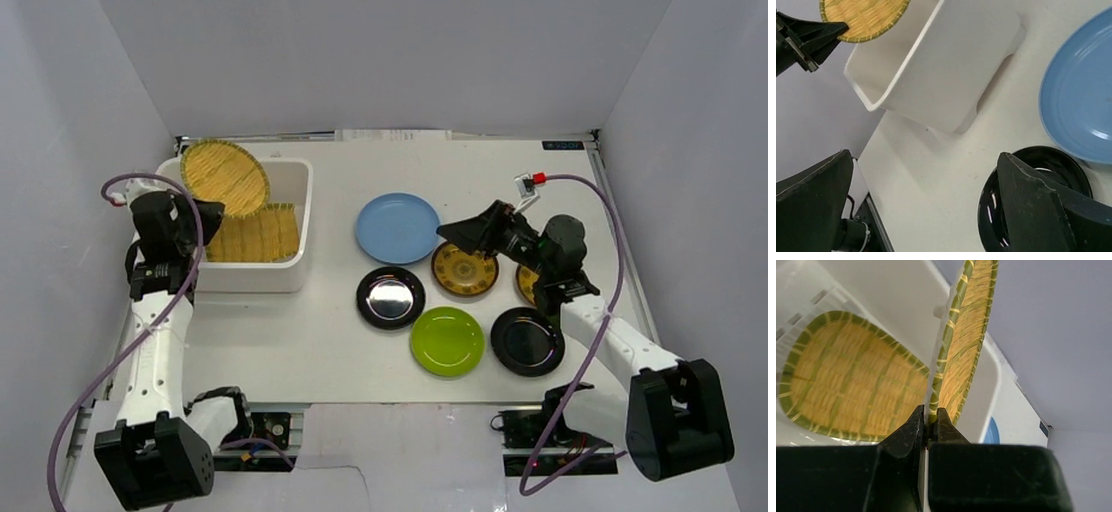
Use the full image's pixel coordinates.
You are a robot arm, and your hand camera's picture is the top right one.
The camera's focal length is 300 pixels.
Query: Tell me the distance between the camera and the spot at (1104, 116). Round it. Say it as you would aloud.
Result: Thirty-three centimetres.
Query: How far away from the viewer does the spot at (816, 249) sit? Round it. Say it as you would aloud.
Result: Ten centimetres.
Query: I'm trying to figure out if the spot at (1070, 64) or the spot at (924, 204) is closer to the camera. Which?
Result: The spot at (1070, 64).
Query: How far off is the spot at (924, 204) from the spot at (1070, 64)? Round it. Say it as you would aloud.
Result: Thirty-two centimetres.
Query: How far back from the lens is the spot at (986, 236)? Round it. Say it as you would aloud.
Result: Thirty-six centimetres.
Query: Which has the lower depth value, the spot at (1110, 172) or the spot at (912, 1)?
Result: The spot at (1110, 172).
